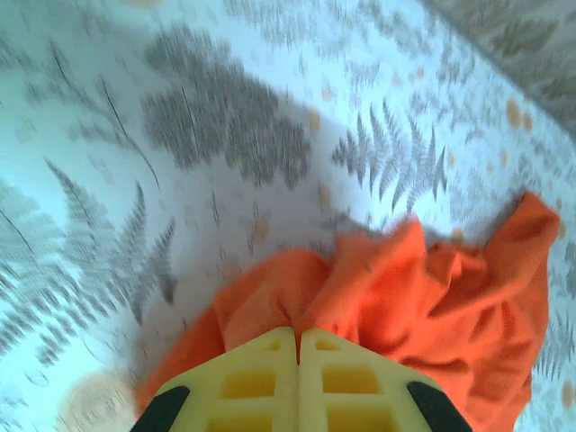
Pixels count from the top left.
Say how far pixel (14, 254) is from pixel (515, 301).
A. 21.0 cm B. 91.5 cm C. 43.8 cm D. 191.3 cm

C

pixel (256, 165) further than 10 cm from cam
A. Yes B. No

A

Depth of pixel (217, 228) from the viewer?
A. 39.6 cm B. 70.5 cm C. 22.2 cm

C

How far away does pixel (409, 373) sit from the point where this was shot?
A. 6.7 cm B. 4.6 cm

A

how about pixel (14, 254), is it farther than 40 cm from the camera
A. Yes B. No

B

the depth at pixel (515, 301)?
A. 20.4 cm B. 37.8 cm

B

